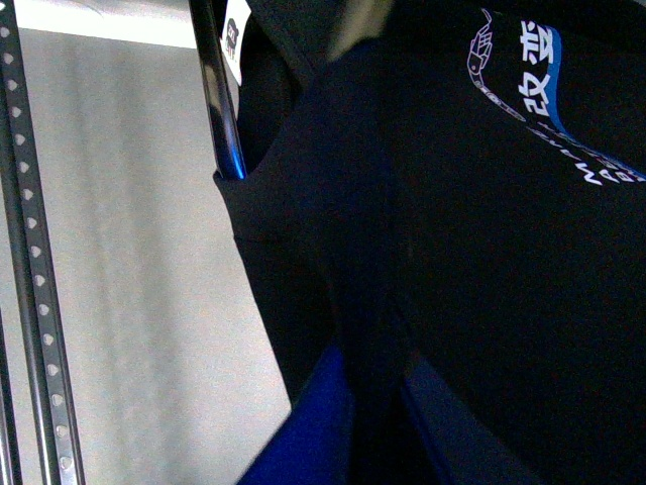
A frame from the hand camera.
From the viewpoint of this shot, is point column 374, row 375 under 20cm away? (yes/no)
yes
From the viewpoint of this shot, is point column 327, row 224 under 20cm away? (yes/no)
yes
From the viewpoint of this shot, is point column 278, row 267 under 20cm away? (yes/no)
yes
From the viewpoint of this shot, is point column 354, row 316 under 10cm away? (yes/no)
yes
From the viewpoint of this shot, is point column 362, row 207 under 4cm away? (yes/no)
no
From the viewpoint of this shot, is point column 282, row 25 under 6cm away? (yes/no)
no
